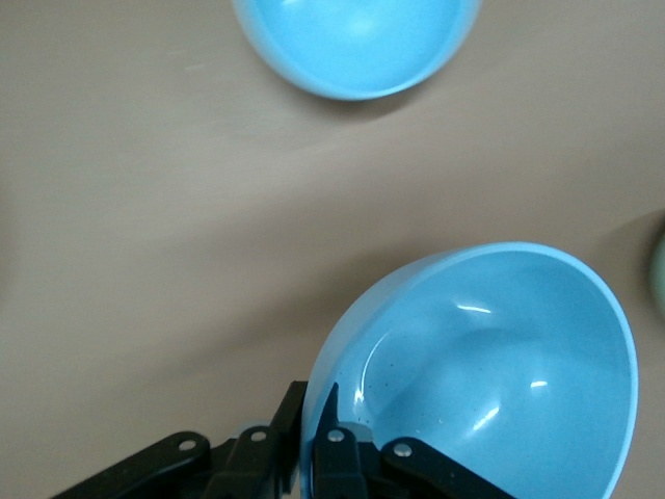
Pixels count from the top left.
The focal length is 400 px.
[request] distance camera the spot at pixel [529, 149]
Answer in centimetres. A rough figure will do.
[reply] Approximately 30 centimetres.
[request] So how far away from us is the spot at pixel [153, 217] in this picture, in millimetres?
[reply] Approximately 283 millimetres.
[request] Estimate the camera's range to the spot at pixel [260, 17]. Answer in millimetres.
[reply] Approximately 241 millimetres.
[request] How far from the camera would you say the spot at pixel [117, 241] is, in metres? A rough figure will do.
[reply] Approximately 0.28 metres.
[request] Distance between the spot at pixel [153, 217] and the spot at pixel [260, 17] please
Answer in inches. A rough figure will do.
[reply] Approximately 6 inches.
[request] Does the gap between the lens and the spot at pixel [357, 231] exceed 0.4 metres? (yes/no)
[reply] No.
